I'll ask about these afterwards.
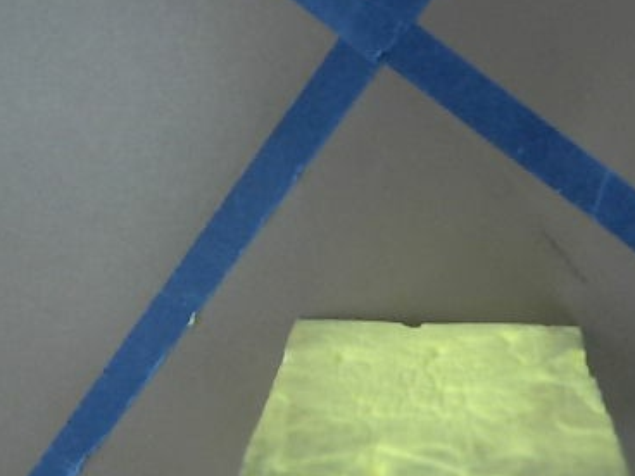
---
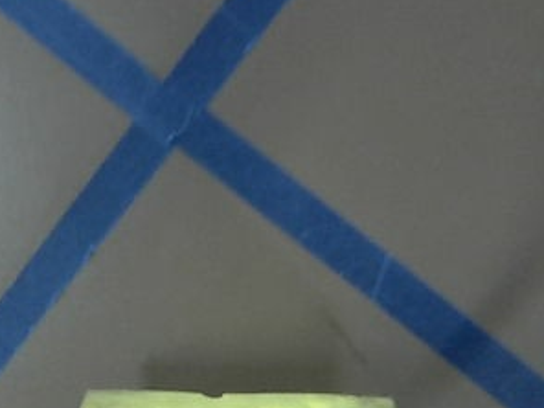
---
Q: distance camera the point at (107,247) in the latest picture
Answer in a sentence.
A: The camera is 18.0 cm from the point at (107,247) in the latest picture.
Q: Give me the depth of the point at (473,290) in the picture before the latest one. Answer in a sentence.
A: The camera is 17.0 cm from the point at (473,290) in the picture before the latest one.
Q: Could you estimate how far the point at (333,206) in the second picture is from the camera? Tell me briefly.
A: 17.9 cm.
